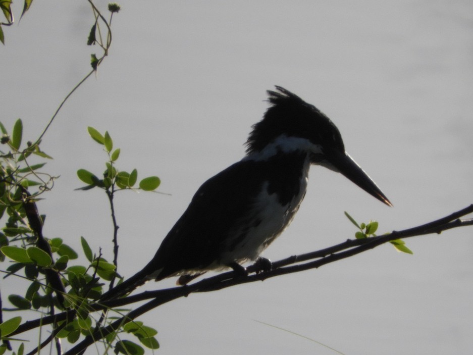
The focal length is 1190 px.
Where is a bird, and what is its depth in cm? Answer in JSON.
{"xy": [252, 194], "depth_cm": 95.0}
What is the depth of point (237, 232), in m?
0.940
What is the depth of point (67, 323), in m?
0.751
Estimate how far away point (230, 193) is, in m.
0.954
